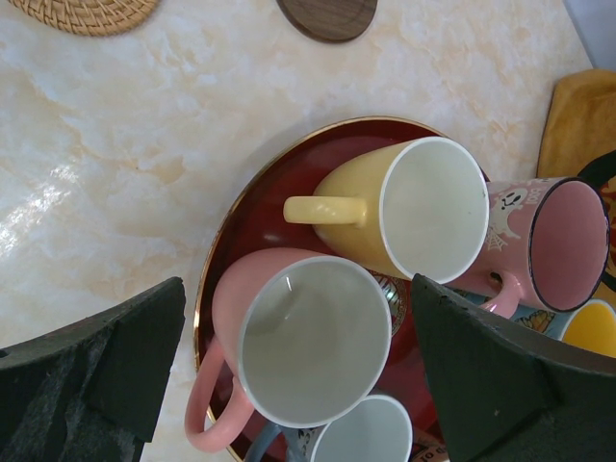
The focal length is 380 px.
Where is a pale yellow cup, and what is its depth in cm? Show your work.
Position in the image: (402, 209)
Edge pixels: (314, 195), (487, 215)
Apparent size = √((487 − 314)² + (215 − 195)²) = 174 px
True size ≈ 11.1 cm
Distance = focal length × true size / apparent size = 380 × 11.1 / 174 = 24.2 cm
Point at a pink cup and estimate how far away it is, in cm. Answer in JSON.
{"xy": [542, 259], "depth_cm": 27.7}
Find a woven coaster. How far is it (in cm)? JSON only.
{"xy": [97, 18], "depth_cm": 21.5}
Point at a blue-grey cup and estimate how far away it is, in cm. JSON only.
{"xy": [372, 432], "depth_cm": 23.4}
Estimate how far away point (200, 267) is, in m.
0.256
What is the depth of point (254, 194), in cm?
25.1
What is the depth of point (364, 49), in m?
0.300
